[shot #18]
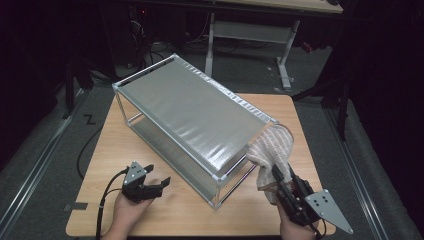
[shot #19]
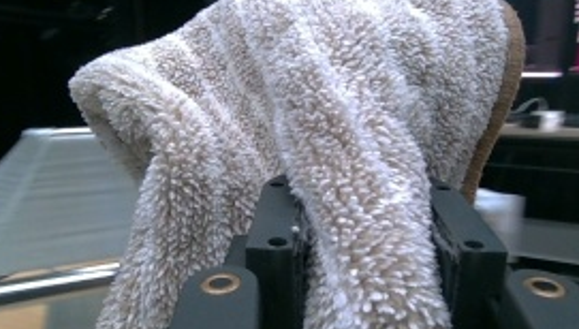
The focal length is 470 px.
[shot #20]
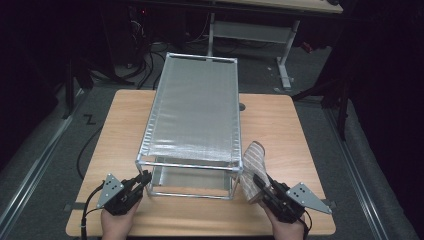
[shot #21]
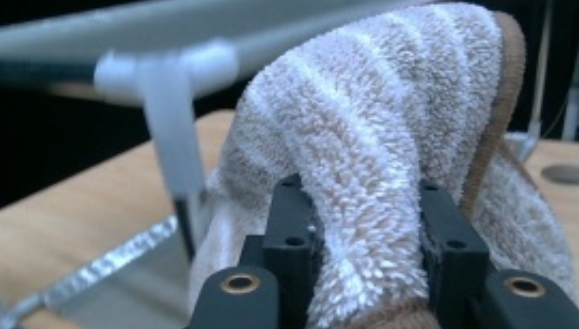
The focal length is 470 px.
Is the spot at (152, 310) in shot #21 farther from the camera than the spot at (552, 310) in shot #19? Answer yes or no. yes
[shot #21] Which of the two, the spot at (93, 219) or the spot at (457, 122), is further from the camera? the spot at (93, 219)
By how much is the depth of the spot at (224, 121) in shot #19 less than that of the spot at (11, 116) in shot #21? 101.5 centimetres
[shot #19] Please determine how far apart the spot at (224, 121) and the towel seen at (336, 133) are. 3.6 centimetres
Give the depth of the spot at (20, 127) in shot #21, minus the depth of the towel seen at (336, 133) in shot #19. 105.7 centimetres
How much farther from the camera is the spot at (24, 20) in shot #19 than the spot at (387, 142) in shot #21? 124.4 centimetres
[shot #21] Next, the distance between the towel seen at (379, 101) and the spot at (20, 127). 124.1 centimetres
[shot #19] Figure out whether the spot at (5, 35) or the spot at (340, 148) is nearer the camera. the spot at (340, 148)
